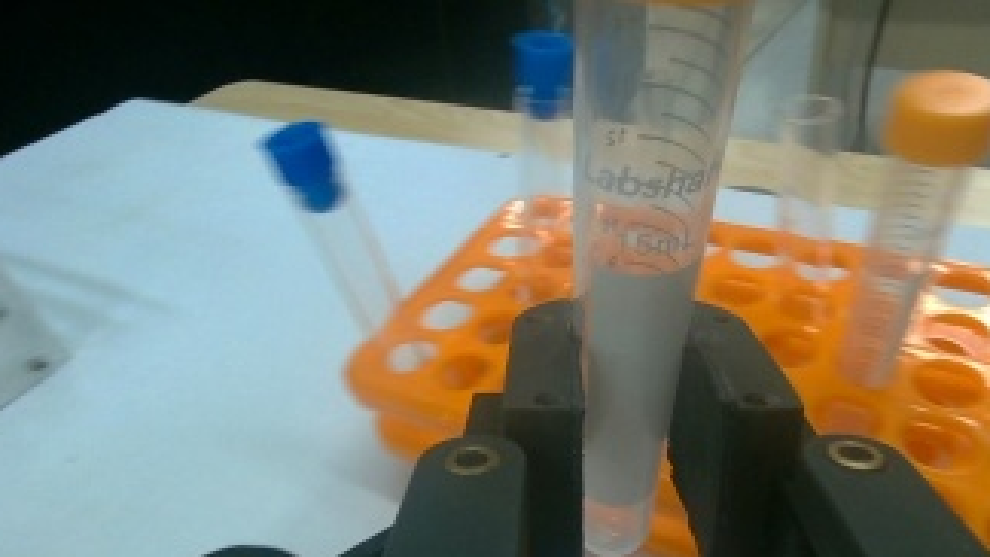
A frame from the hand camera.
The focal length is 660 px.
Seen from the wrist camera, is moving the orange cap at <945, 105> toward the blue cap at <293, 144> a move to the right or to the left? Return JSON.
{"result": "left"}
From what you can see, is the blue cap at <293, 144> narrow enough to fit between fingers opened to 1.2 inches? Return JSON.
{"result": true}
